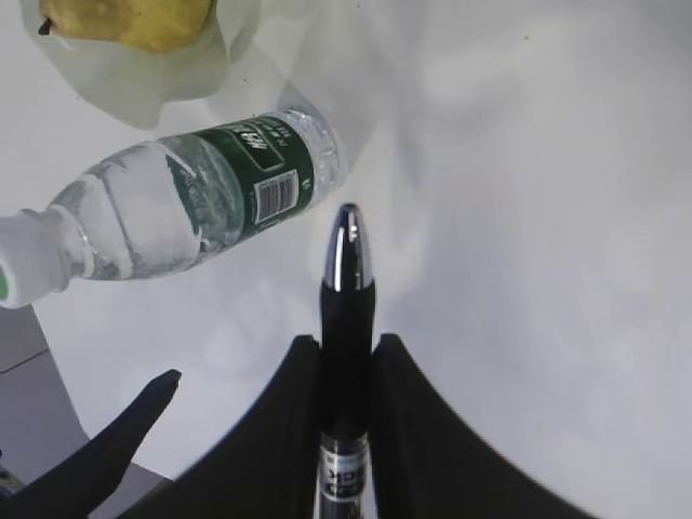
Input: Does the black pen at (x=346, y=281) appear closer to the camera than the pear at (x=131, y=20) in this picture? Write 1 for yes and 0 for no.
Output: 1
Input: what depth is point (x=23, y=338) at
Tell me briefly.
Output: 115.5 cm or so.
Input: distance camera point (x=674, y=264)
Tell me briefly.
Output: Looks like 22.4 cm.
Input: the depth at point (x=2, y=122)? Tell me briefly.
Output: 53.9 cm from the camera.
